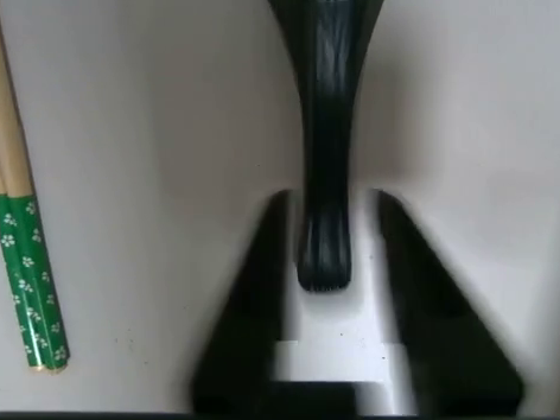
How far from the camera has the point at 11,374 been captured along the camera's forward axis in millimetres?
183

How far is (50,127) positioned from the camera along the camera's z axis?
151mm

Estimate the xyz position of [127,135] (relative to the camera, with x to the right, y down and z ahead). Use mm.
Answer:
(-58, -28, 151)

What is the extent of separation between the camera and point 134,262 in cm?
16.8

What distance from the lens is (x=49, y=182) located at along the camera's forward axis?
157 mm

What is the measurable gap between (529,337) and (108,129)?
0.212m

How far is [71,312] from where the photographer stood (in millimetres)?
174

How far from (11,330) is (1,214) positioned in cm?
5.9

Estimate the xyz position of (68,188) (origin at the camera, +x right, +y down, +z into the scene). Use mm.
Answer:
(-84, -9, 158)

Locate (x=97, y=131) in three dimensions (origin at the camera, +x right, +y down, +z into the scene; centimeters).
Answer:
(-6.9, -3.0, 15.2)

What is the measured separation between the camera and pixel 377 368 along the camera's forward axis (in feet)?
0.586

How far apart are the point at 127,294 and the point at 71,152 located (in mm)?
64

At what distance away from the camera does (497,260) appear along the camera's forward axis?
0.556ft

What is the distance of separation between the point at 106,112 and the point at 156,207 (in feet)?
0.132

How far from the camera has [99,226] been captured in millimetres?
163

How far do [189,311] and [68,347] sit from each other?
5.6cm

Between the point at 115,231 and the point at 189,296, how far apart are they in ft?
0.135

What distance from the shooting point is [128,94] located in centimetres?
14.6
